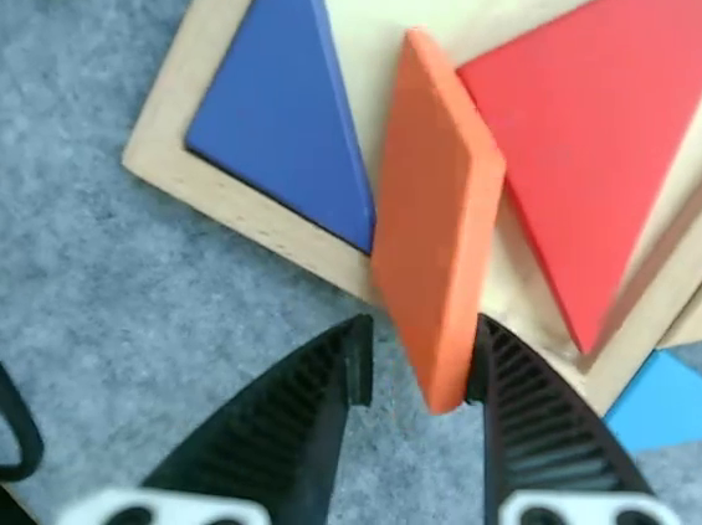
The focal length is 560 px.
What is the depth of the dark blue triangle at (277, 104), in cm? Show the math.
Real size ≈ 3.2 cm
Endpoints: (190, 126), (345, 88)
Size in the image = √((345 − 190)² + (126 − 88)²) = 160 px
Depth = focal length × real size ÷ size in the image = 560 × 3.2 ÷ 160 = 11.2 cm
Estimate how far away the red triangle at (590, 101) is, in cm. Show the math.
Real size ≈ 4.4 cm
Endpoints: (482, 55), (681, 141)
Size in the image = √((681 − 482)² + (141 − 55)²) = 217 px
Depth = focal length × real size ÷ size in the image = 560 × 4.4 ÷ 217 = 11.4 cm
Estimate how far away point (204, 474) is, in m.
0.078
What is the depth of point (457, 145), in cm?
9.2
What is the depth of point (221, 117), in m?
0.112
